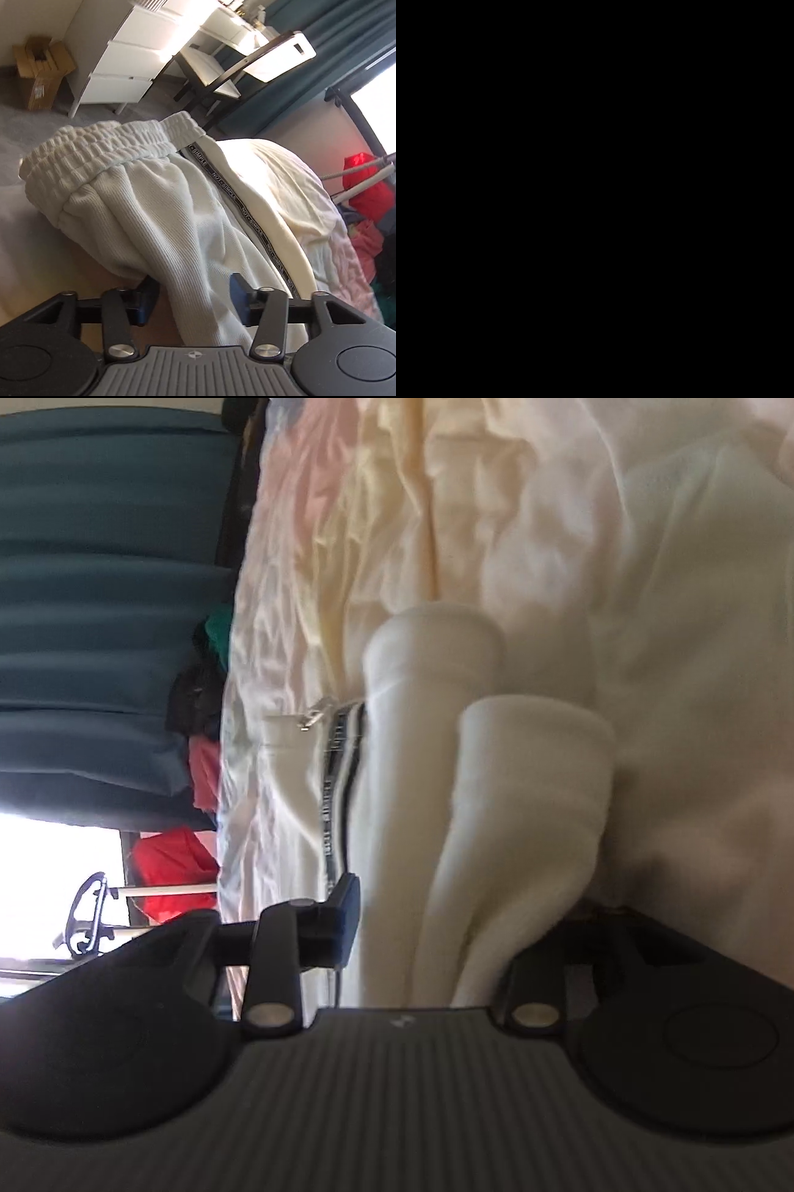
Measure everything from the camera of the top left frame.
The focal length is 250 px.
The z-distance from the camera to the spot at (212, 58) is 153.8cm.
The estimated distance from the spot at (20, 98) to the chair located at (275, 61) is 128.9cm.
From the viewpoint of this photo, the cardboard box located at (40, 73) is 80.1cm away.
